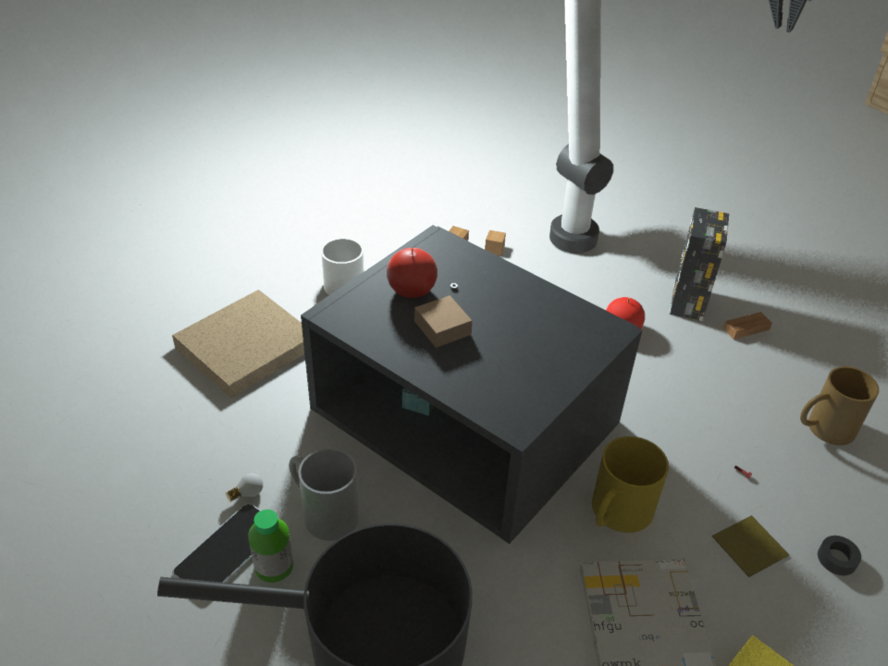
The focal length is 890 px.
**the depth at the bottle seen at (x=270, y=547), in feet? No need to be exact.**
4

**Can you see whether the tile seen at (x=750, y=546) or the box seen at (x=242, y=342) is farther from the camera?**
box

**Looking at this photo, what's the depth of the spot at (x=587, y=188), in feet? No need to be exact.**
5

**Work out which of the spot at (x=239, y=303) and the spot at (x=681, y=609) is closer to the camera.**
spot at (x=681, y=609)

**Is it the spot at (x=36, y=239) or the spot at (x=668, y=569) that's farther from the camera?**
spot at (x=36, y=239)

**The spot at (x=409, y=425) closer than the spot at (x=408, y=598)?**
Nope

